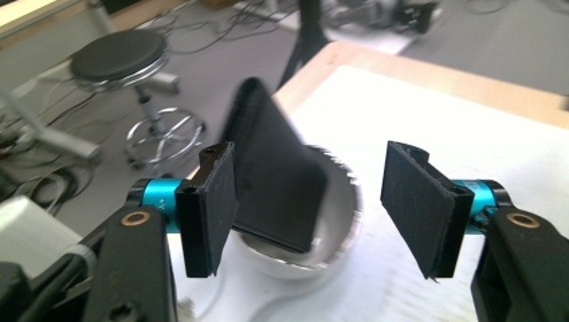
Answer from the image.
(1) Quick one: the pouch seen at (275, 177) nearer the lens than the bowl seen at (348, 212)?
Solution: yes
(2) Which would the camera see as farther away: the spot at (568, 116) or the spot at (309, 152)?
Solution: the spot at (568, 116)
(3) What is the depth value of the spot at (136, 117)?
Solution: 60.4 inches
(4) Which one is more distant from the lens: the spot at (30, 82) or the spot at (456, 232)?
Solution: the spot at (30, 82)
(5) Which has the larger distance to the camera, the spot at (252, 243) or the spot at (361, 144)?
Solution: the spot at (361, 144)
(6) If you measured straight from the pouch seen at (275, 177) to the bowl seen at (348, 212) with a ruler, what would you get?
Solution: 4.3 inches
